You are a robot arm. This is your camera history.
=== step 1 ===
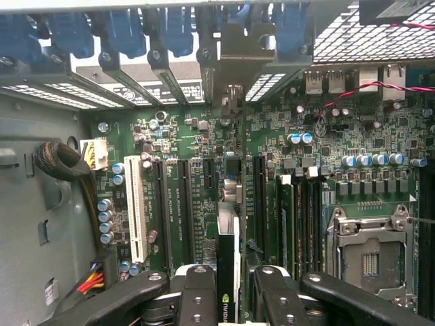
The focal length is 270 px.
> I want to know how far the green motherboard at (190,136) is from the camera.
Approximately 22.1 cm.
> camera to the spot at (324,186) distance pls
It's 22.6 cm away.
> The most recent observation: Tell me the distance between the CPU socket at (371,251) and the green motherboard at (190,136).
About 18.4 cm.
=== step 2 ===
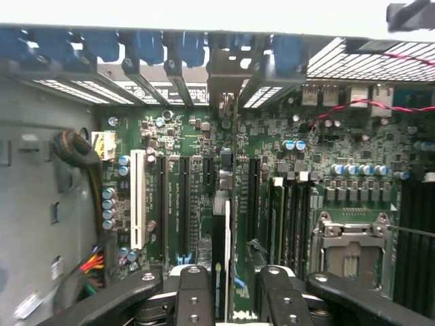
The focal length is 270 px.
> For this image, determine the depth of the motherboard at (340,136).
The camera is 23.7 cm from the motherboard at (340,136).
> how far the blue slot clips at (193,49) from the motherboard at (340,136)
The distance is about 17.2 cm.
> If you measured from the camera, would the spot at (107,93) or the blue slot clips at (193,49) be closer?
The nearer one is the blue slot clips at (193,49).
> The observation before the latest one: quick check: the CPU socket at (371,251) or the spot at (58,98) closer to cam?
It's the spot at (58,98).
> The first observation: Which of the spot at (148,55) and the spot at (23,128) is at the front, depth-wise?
The spot at (148,55) is nearer the lens.
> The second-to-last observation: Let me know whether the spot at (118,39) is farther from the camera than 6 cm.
Yes
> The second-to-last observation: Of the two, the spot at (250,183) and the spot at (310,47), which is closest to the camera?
The spot at (310,47) sits closer.
